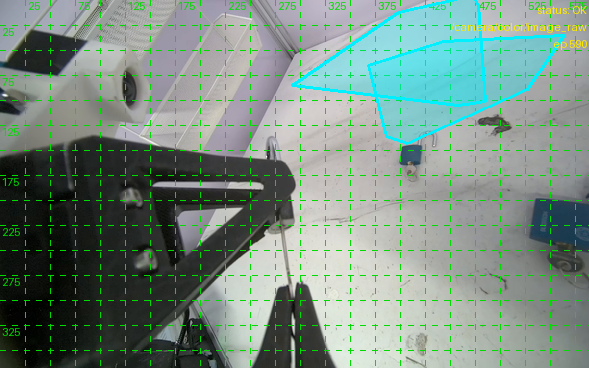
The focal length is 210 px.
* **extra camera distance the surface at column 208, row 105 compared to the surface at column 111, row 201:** 359 mm
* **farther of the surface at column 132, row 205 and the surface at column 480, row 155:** The surface at column 480, row 155
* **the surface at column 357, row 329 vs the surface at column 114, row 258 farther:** The surface at column 357, row 329
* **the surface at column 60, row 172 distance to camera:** 63 mm
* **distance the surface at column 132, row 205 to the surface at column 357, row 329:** 270 mm
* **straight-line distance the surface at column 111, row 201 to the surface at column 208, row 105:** 404 mm
